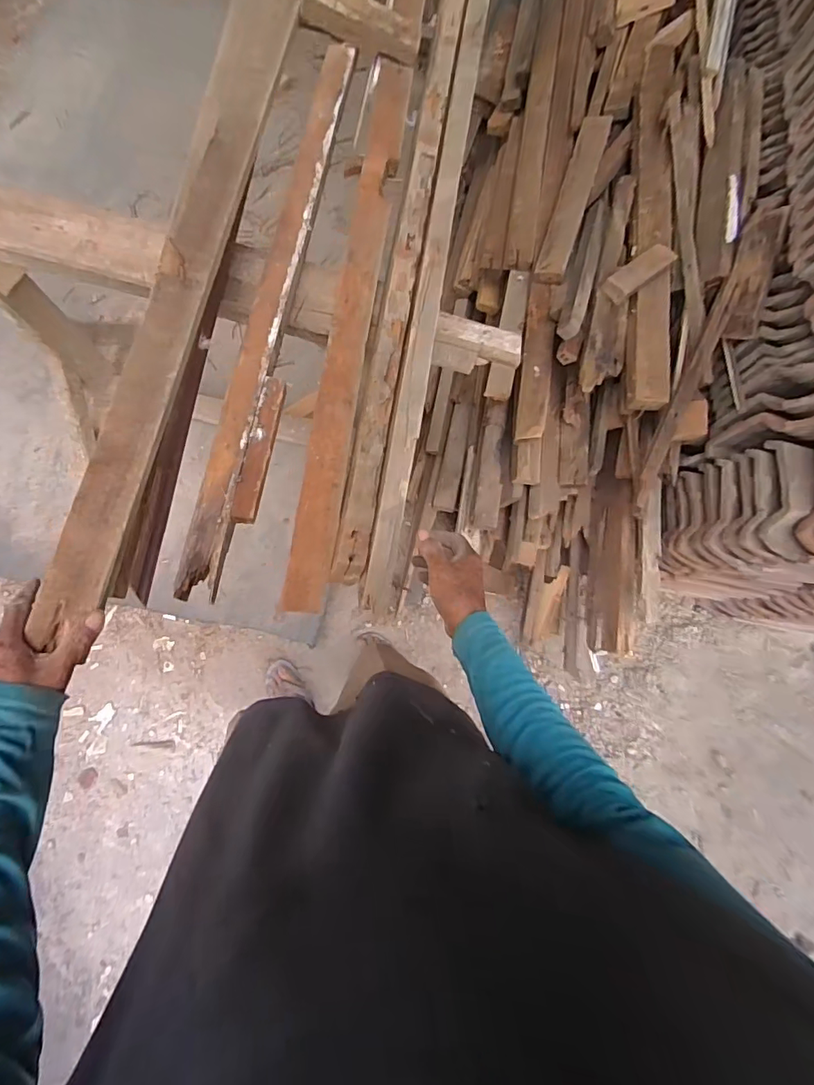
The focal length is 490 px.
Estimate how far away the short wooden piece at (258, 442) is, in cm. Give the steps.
Edge pixels: (277, 378), (240, 524)
Actual span ≈ 19.6 cm
Apparent span = √((277 − 240)² + (524 − 378)²) = 151 px
Distance from the camera = focal length × actual span / apparent span = 490 × 19.6 / 151 = 63.6 cm
